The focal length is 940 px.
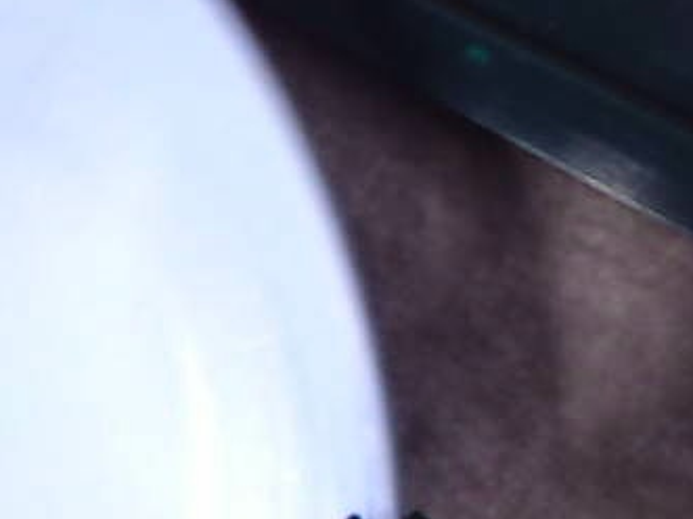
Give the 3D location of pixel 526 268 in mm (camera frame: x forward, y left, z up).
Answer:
(123, -24, -1)

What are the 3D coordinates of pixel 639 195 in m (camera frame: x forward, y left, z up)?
(0.111, -0.035, 0.008)

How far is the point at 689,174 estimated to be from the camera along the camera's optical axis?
109 mm

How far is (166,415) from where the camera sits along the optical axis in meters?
0.148

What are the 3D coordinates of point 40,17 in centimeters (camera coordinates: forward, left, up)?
(14.9, 4.7, 3.7)

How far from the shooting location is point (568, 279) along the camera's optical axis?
4.74 inches

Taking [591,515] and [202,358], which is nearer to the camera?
[591,515]

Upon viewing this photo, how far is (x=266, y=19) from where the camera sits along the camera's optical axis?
13.8cm

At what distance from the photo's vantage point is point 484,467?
0.419 feet

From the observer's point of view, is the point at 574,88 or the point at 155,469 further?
the point at 155,469

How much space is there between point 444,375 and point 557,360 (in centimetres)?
1.6

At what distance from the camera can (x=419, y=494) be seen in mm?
133

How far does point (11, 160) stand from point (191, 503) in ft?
0.204

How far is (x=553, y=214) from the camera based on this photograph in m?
0.121

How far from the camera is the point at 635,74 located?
0.112 m

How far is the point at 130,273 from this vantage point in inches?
5.83

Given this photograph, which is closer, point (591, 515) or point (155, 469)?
point (591, 515)

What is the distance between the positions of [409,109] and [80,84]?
0.173 ft

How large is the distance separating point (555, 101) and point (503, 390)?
0.127 ft

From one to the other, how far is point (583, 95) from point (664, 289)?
0.084 feet
